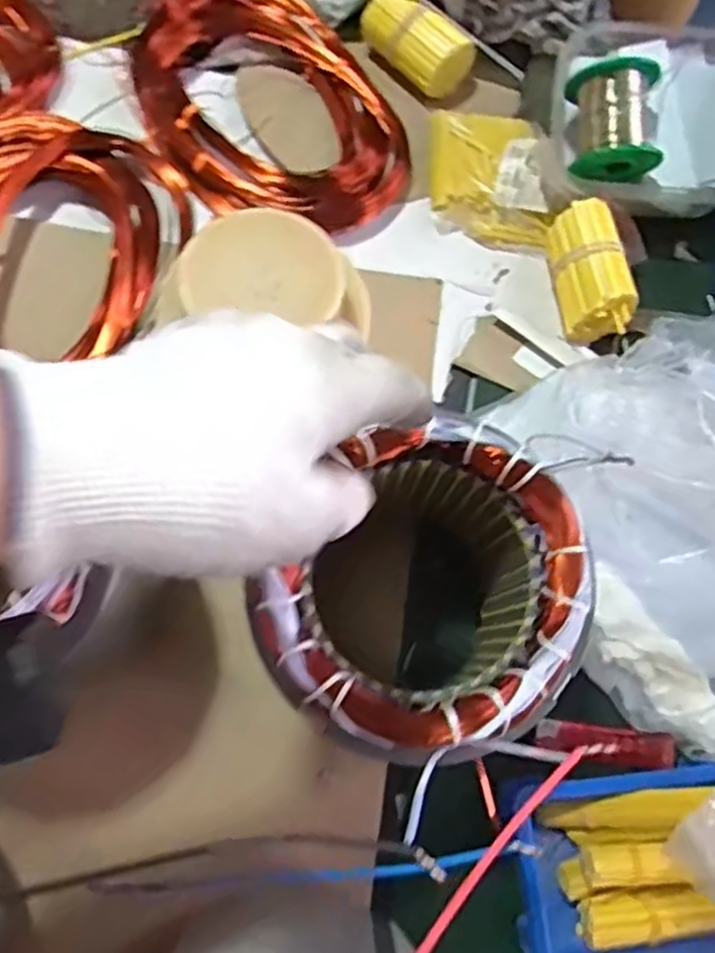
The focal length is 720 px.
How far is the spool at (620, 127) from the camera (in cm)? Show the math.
Endpoints: (613, 56), (613, 182)
Real size ≈ 8.3 cm
Size in pixels = 182 - 56 = 126 px
Depth = focal length * real size / size in pixels = 720 * 8.3 / 126 = 47.4 cm
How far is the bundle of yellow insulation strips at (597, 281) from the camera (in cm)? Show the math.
Endpoints: (573, 201), (607, 336)
Real size ≈ 9.4 cm
Size in pixels = sqrt((607 - 573)^2 + (336 - 201)^2) = 139 px
Depth = focal length * real size / size in pixels = 720 * 9.4 / 139 = 48.7 cm
